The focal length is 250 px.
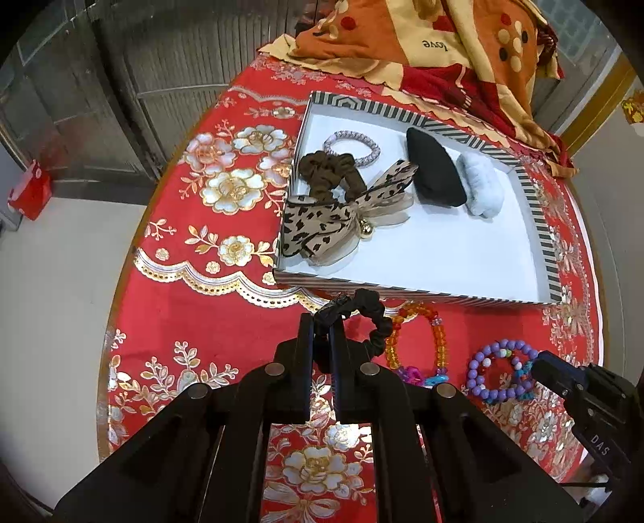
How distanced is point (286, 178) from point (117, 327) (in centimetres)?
21.4

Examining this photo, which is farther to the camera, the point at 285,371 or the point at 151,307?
the point at 151,307

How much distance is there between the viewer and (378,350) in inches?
5.42

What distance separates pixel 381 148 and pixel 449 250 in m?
0.14

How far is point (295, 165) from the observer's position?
207mm

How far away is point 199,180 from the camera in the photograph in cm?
22.0

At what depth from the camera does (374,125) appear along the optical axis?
0.921 ft

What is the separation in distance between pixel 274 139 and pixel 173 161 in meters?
0.12

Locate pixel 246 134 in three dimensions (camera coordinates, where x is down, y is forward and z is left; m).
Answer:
(-0.151, 0.255, 0.084)

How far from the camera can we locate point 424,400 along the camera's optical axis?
68mm

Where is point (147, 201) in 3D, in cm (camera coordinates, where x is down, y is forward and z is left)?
(-33.8, 109.3, 93.7)

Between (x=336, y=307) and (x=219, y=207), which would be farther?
(x=219, y=207)

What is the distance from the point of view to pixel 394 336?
190 mm

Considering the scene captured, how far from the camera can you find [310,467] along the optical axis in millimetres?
149

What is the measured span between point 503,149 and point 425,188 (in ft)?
0.99

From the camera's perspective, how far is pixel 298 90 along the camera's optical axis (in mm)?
304

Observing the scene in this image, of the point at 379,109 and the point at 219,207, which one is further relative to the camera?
the point at 379,109
